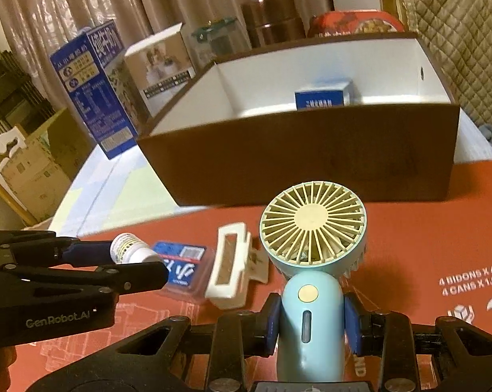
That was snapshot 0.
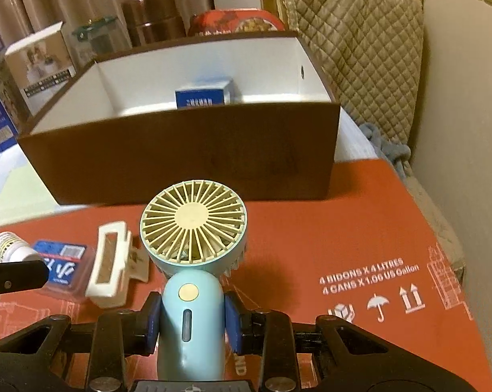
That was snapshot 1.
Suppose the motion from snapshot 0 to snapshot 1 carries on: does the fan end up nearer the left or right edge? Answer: Left
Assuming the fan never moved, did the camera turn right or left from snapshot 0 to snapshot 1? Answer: Right
